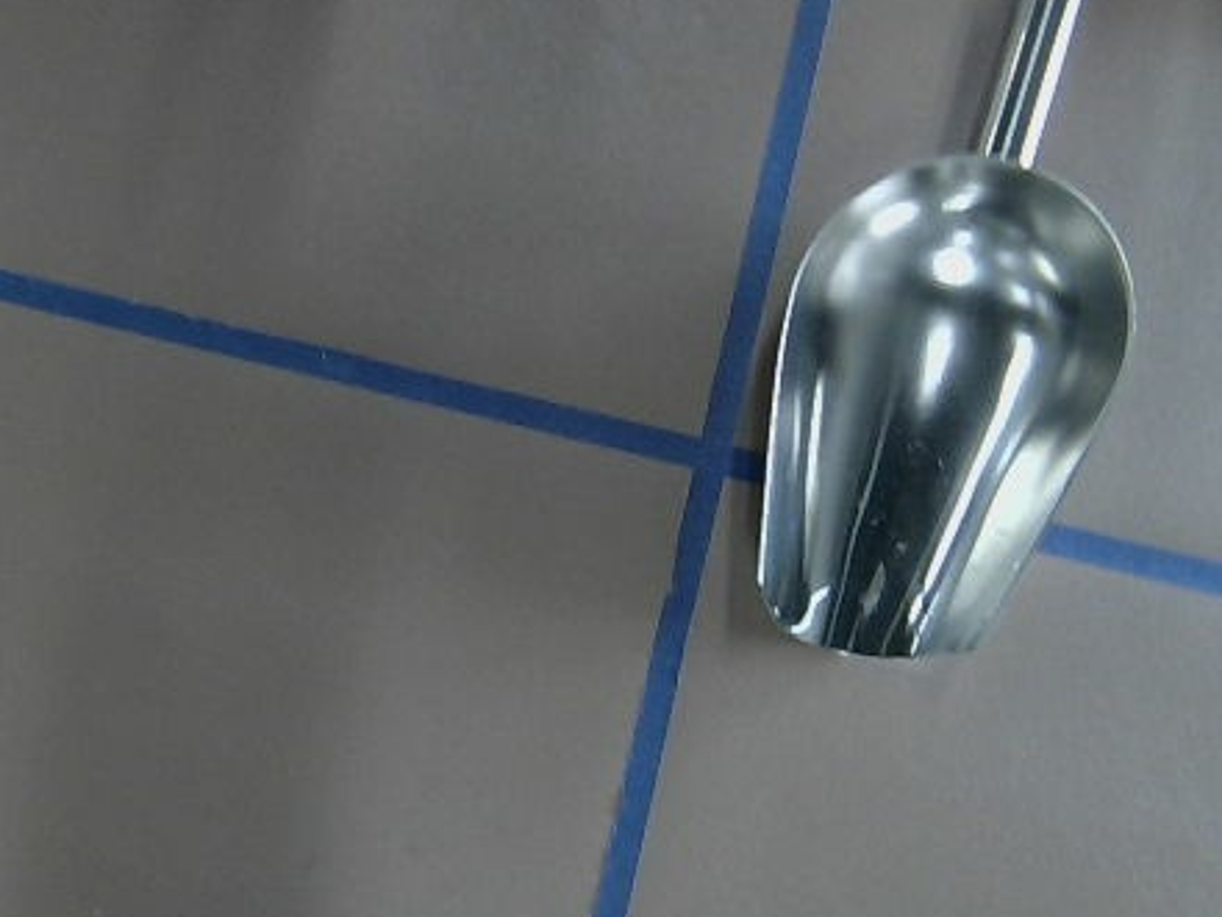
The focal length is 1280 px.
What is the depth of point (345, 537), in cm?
40.0
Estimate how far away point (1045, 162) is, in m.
0.411
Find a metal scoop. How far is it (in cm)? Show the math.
Location: (945, 401)
Endpoints: (857, 197), (1131, 313)
Span in pixels = √((1131 − 857)² + (313 − 197)²) = 298 px
Physical span ≈ 8.2 cm
Distance from the camera = focal length × physical span / span in pixels = 1280 × 8.2 / 298 = 35.2 cm
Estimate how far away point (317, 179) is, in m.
0.409
